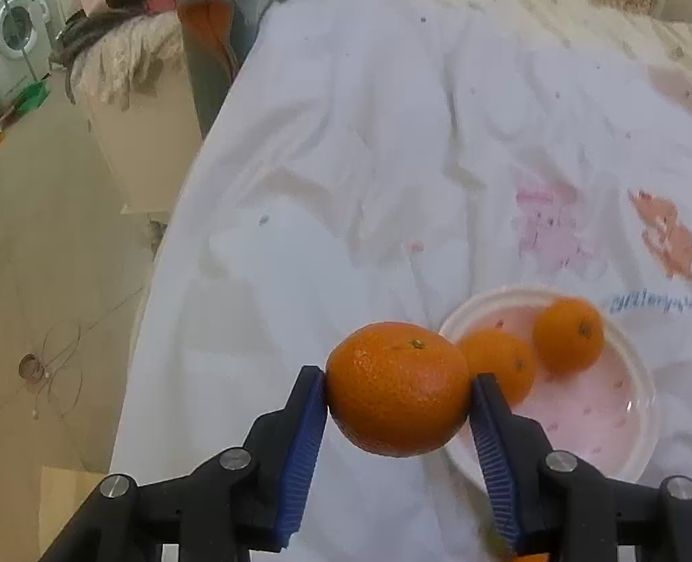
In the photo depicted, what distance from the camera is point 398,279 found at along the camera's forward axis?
344 mm

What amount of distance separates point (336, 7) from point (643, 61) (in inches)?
26.95

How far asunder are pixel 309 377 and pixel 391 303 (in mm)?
225

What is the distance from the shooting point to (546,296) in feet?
1.092

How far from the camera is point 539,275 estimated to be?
1.194ft

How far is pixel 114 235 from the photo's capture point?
1.064 m

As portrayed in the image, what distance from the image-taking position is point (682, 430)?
9.94 inches

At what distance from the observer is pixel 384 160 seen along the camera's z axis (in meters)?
0.432

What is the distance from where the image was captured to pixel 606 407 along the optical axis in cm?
28.6

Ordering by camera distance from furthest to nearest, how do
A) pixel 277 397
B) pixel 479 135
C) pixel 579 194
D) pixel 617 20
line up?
pixel 617 20, pixel 479 135, pixel 579 194, pixel 277 397

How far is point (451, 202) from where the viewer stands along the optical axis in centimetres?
40.4

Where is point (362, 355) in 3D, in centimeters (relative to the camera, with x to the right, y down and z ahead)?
(0.4, 2.0, 11.3)

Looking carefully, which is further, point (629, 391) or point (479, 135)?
point (479, 135)

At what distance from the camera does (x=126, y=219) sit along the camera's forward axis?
3.546 feet

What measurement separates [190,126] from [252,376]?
2.001 feet

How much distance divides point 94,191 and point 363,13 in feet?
3.457

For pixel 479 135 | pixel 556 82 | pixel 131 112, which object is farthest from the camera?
pixel 131 112

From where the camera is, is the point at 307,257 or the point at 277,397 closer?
the point at 277,397

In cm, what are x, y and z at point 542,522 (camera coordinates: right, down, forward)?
(3.4, 4.4, 6.0)

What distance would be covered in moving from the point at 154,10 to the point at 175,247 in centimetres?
51.3

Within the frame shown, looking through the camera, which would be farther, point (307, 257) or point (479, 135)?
point (479, 135)

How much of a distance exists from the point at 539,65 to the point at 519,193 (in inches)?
15.14

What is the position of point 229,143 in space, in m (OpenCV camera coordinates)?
(-0.119, -0.136, 0.391)
